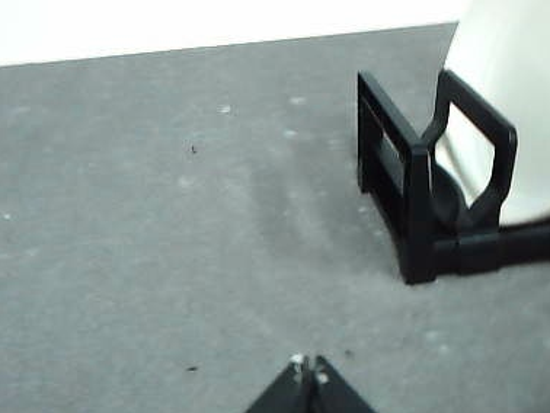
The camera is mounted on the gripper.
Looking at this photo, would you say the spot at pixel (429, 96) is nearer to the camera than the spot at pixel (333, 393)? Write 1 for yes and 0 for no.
0
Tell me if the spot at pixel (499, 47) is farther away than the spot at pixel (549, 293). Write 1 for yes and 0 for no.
1
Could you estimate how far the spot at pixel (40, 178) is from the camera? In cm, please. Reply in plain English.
Roughly 48.9 centimetres.
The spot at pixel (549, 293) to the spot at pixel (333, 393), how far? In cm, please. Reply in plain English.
I get 25.9 centimetres.
